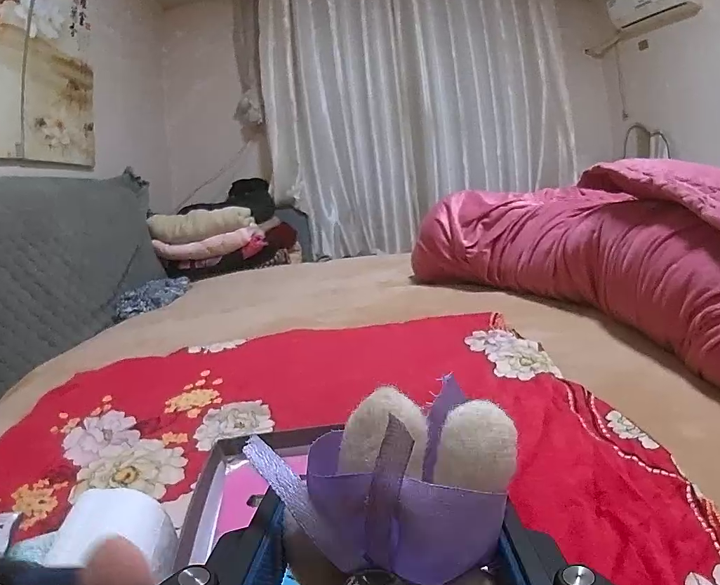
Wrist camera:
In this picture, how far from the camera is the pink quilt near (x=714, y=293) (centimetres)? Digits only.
43.7
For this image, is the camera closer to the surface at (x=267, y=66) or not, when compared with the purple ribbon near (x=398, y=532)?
No
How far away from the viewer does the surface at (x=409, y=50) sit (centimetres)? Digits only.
271.6
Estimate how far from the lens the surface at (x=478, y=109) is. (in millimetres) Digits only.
2827
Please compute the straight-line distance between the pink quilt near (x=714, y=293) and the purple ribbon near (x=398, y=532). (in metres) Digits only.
0.584
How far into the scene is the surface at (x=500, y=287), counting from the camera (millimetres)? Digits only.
1071
